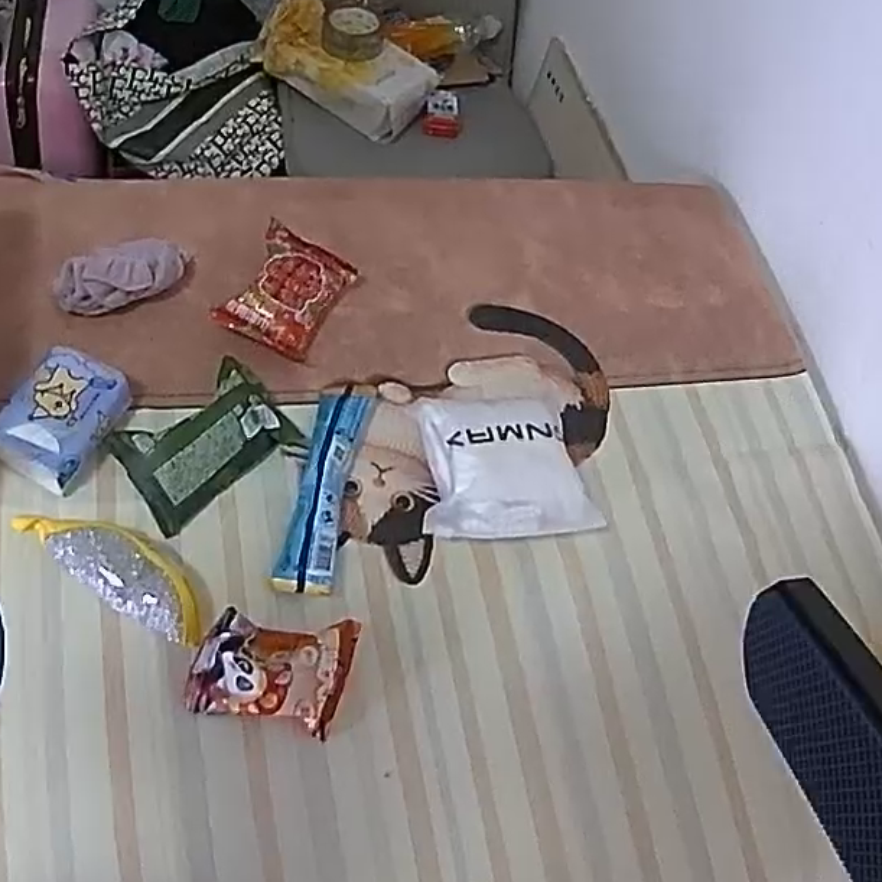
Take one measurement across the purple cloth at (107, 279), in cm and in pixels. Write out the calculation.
True size ≈ 11.4 cm
Edge pixels: (53, 297), (188, 254)
Apparent size = sqrt((188 - 53)^2 + (297 - 254)^2) = 142 px
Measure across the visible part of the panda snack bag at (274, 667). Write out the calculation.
True size ≈ 9.4 cm
Edge pixels: (197, 650), (347, 683)
Apparent size = sqrt((347 - 197)^2 + (683 - 650)^2) = 154 px
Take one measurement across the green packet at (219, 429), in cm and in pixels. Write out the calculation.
True size ≈ 11.5 cm
Edge pixels: (136, 491), (267, 394)
Apparent size = sqrt((267 - 136)^2 + (491 - 394)^2) = 163 px
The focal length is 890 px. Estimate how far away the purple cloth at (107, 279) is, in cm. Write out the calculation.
Distance = focal length * true size / apparent size = 890 * 11.4 / 142 = 71.5 cm
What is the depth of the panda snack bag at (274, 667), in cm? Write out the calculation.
Distance = focal length * true size / apparent size = 890 * 9.4 / 154 = 54.3 cm
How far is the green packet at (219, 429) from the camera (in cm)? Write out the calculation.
Distance = focal length * true size / apparent size = 890 * 11.5 / 163 = 62.8 cm
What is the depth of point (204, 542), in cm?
59.2
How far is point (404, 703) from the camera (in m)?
0.55
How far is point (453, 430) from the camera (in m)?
0.63
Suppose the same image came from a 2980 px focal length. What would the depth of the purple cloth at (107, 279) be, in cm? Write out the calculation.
Distance = focal length * true size / apparent size = 2980 * 11.4 / 142 = 239.2 cm
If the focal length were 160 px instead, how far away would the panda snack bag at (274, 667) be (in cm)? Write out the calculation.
Distance = focal length * true size / apparent size = 160 * 9.4 / 154 = 9.8 cm
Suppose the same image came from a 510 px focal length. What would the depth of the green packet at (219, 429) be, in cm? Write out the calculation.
Distance = focal length * true size / apparent size = 510 * 11.5 / 163 = 36.0 cm
